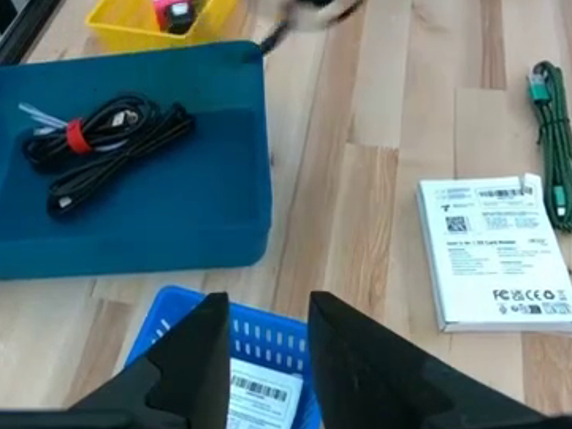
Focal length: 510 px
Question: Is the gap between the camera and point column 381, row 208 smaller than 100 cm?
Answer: Yes

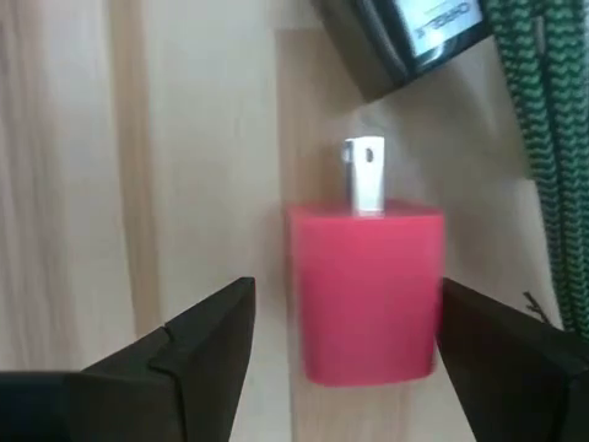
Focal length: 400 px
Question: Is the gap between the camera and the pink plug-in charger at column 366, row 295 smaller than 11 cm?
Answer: Yes

